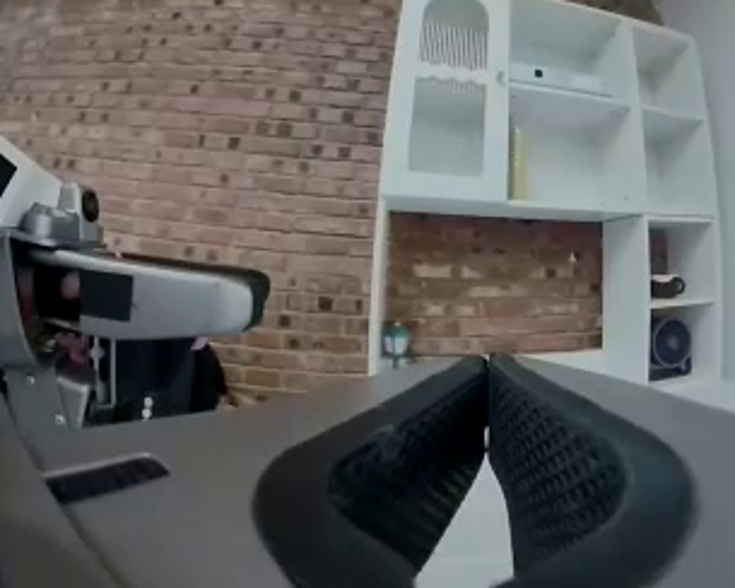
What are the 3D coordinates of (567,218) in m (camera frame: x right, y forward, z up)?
(0.594, 0.970, 0.206)

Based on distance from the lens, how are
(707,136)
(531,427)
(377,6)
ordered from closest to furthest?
(531,427) → (707,136) → (377,6)

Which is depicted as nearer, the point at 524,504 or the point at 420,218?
the point at 524,504

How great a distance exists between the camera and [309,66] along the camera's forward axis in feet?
3.73

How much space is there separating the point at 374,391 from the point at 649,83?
60.90 inches

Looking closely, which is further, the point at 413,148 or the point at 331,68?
the point at 331,68

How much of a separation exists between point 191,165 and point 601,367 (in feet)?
4.98

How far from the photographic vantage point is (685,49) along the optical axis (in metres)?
0.73

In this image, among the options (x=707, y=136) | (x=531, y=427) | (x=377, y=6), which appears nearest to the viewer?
(x=531, y=427)

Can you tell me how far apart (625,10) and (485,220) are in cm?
122.5

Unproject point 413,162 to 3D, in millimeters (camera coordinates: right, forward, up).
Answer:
(100, 835, 309)

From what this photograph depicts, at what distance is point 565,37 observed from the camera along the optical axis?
2.877 feet

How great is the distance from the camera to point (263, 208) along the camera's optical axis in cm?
119.9

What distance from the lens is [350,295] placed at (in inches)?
47.42

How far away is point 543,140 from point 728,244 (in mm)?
763

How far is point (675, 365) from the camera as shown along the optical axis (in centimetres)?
87.6

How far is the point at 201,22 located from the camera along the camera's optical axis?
3.800 feet

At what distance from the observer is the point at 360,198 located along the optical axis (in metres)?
1.17

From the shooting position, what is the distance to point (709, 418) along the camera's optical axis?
0.06 meters

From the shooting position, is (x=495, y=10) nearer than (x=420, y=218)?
Yes

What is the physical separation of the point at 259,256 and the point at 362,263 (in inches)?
13.08

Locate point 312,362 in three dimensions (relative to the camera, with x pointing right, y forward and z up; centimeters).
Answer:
(-17.5, 123.7, -21.7)

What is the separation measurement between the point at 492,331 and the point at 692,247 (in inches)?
28.73
